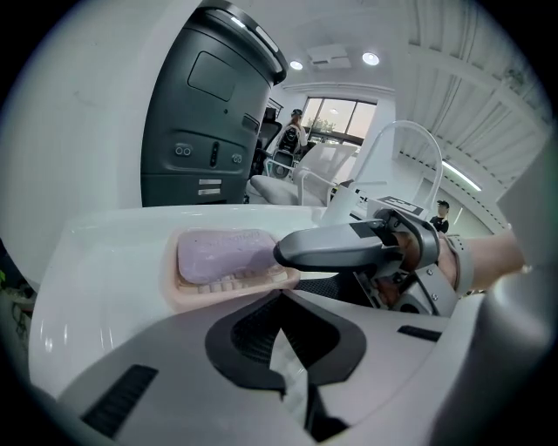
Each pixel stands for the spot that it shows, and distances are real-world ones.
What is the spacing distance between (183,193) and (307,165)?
950 mm

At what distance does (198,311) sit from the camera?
2.54 inches

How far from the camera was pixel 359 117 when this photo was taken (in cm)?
388.8

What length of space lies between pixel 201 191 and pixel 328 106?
719.1 centimetres

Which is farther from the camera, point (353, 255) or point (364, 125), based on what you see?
point (364, 125)

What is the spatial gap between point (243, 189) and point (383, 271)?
66.7cm

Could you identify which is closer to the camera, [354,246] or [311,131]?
[354,246]

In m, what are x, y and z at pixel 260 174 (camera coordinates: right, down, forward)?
(-0.158, -0.454, 1.156)

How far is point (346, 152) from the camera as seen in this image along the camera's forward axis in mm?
787

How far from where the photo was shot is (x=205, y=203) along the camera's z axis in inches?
19.12

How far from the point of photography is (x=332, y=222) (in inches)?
12.08

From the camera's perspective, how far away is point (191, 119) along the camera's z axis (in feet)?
0.936

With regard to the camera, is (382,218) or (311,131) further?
(311,131)

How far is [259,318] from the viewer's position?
0.074m

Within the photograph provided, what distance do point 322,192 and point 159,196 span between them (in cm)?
86.3

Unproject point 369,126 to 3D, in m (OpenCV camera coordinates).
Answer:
(3.203, -3.406, 3.399)

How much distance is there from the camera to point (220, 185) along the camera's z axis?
51.1cm

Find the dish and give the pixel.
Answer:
[181, 296]
